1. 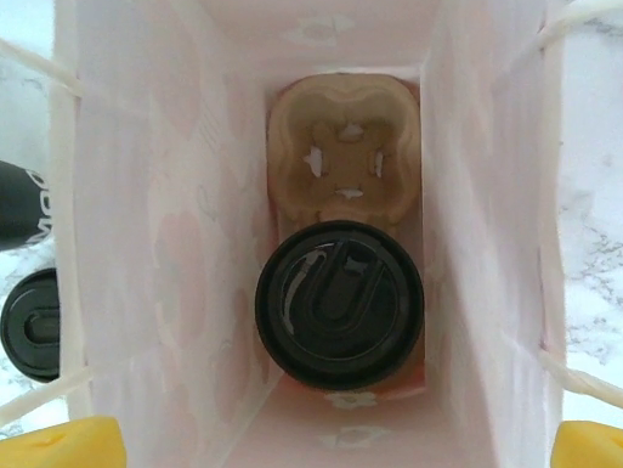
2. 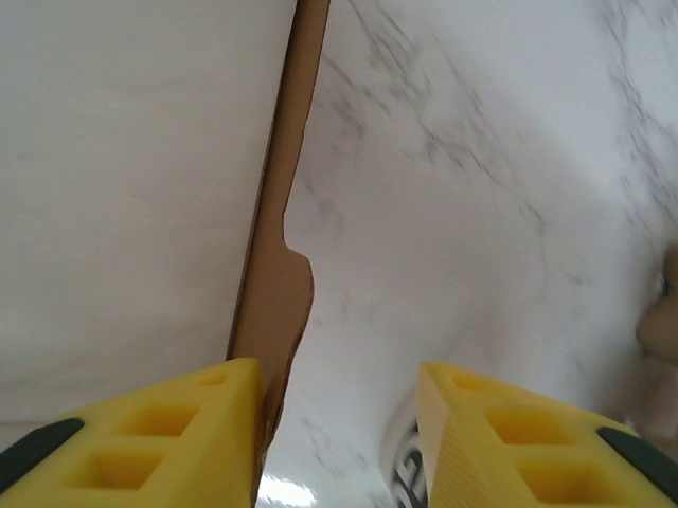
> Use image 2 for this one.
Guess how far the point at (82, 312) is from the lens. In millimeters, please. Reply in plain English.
Roughly 116 mm from the viewpoint.
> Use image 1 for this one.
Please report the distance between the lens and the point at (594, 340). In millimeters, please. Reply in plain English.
Estimated at 341 mm.
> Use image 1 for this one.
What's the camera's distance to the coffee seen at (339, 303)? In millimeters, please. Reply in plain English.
The camera is 236 mm from the coffee seen at (339, 303).
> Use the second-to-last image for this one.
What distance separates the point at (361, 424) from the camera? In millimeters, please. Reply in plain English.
257 mm from the camera.
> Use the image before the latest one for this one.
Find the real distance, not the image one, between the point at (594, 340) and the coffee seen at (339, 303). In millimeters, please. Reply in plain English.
227 mm
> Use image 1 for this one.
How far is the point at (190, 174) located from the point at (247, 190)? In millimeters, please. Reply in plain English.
Somewhere around 87 mm.
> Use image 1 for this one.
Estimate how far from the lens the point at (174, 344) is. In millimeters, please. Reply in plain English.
The depth is 182 mm.
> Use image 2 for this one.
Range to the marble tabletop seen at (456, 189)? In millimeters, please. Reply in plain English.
Estimated at 162 mm.
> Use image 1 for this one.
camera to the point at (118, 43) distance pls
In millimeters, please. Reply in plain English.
148 mm, roughly.
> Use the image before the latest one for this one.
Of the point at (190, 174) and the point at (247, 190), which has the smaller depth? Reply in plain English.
Closer: the point at (190, 174)
